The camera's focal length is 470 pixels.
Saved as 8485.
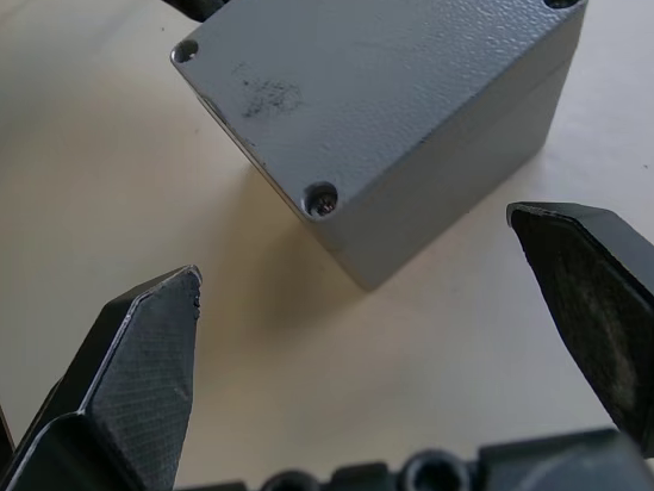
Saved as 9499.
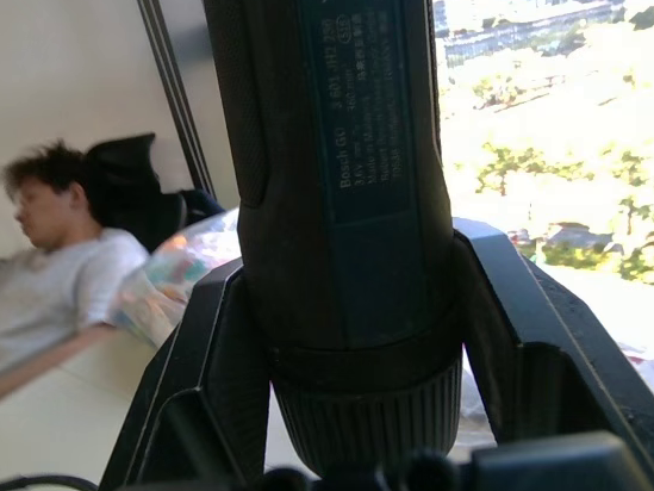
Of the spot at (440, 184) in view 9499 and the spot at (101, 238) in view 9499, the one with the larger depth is the spot at (101, 238) in view 9499.
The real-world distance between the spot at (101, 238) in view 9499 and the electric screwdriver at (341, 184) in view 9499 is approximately 109.7 centimetres.
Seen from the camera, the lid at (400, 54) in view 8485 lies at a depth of 10.6 centimetres.
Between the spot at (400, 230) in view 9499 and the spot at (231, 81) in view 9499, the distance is 3.2 centimetres.
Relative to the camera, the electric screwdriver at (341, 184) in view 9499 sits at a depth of 6.5 centimetres.
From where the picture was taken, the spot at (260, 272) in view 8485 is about 16.3 centimetres away.
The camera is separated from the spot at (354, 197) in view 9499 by 6.6 centimetres.
